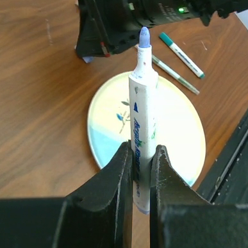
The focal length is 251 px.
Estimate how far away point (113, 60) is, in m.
0.415
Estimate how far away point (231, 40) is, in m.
0.651
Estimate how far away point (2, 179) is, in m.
0.271
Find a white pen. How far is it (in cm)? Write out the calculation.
Position in the image: (143, 111)
Opposite edges: (130, 120), (157, 120)
Apparent size = 157 - 130 = 27 px
Real size: about 1.3 cm
Distance from the camera = focal length * real size / apparent size = 251 * 1.3 / 27 = 12.1 cm
